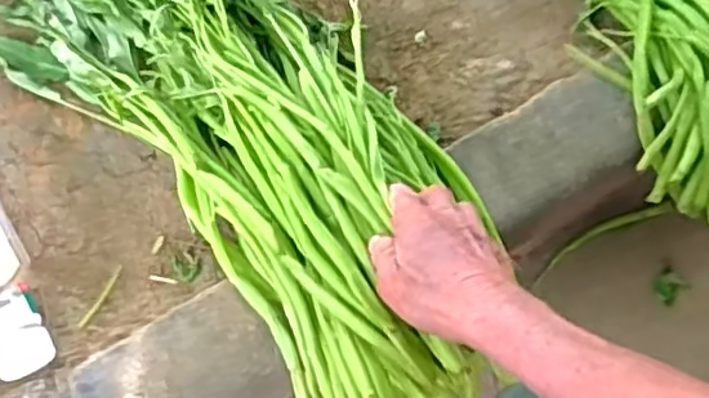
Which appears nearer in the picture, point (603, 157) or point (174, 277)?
point (174, 277)

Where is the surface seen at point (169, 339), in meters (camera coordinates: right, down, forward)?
(-0.132, 0.100, 0.525)

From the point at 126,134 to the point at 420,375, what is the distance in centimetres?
30.5

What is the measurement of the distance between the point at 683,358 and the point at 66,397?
0.505m

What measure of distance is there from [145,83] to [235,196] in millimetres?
139

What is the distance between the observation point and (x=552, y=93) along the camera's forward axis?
645 mm

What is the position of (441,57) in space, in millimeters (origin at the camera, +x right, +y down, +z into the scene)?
(75, -126, 685)

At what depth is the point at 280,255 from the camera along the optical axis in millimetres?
514

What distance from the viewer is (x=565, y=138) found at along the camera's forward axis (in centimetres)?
63.2

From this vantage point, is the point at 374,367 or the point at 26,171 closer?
the point at 374,367

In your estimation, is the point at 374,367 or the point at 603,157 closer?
the point at 374,367

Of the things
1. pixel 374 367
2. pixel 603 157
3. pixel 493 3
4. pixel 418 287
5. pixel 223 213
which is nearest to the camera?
pixel 418 287

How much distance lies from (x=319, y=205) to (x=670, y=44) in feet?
1.063

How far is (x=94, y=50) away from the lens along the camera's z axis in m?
0.629

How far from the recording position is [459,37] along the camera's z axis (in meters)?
0.694

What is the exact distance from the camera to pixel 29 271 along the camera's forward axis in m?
0.555

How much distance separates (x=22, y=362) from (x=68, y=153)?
0.583 feet

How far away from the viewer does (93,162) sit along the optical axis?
597 mm

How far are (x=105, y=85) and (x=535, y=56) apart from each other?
37.7 centimetres

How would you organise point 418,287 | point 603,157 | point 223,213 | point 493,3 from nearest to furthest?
1. point 418,287
2. point 223,213
3. point 603,157
4. point 493,3

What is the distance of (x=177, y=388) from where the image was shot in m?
0.510

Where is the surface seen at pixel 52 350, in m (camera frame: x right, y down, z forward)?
(-0.214, 0.107, 0.512)

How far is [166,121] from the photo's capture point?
572mm
